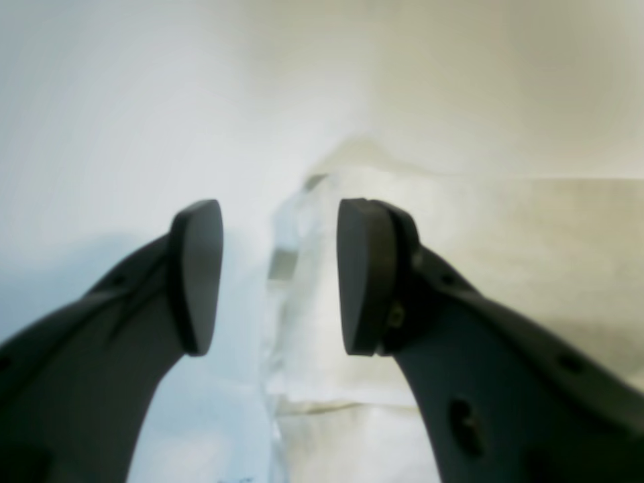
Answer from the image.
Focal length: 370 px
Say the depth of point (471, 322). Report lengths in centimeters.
~7.2 centimeters.
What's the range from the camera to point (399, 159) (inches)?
~6.7 inches.
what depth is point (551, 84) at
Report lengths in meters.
~0.164 meters.
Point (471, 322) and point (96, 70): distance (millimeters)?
~222 millimeters.
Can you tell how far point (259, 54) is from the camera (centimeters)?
~17.9 centimeters.
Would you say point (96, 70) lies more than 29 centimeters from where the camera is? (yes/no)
No.
